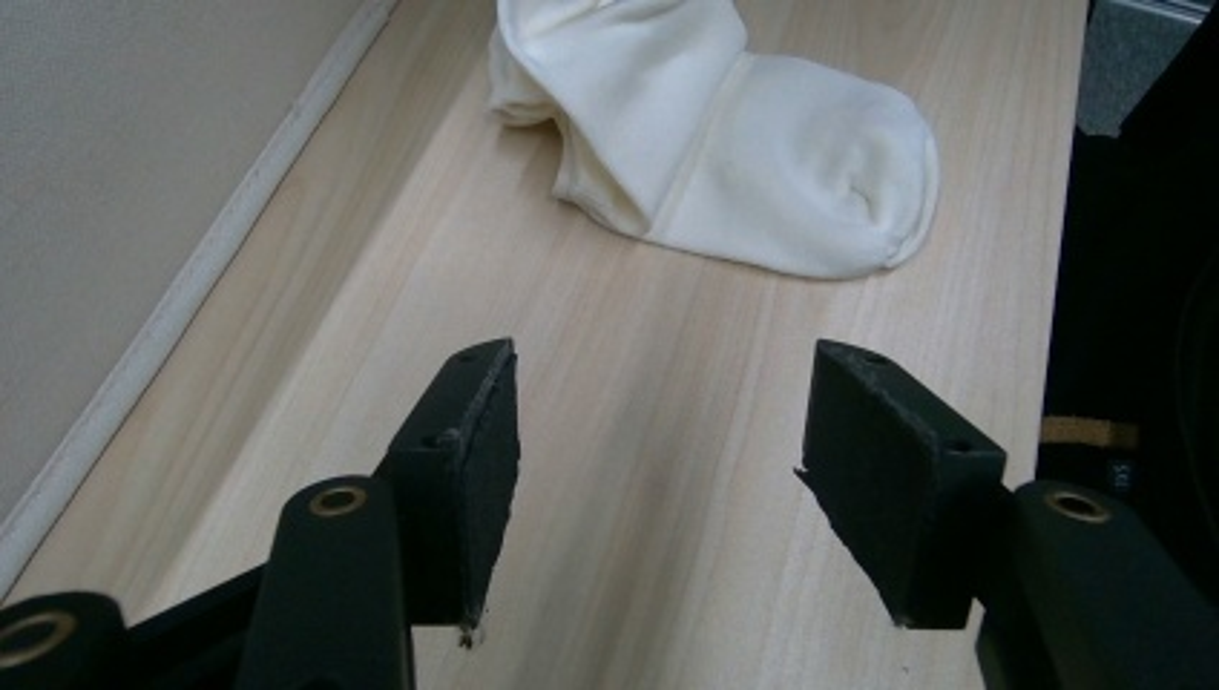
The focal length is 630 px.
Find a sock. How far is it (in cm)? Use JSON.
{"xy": [748, 142], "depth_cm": 20.8}
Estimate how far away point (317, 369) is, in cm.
17.9
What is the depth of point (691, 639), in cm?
15.8
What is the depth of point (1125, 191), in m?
0.310
